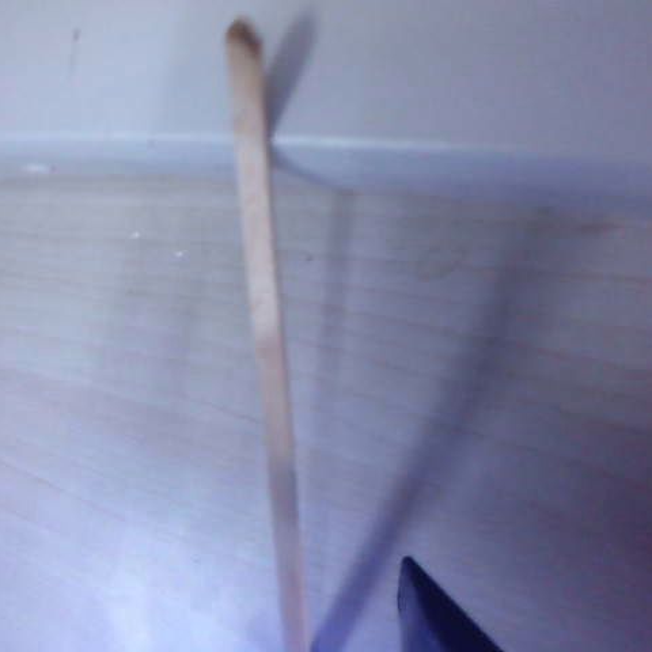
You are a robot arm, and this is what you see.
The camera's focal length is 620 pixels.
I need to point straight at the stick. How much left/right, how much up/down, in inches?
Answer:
0.3 inches right / 2.6 inches up
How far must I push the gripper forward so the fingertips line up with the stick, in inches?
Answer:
approximately 2.1 inches
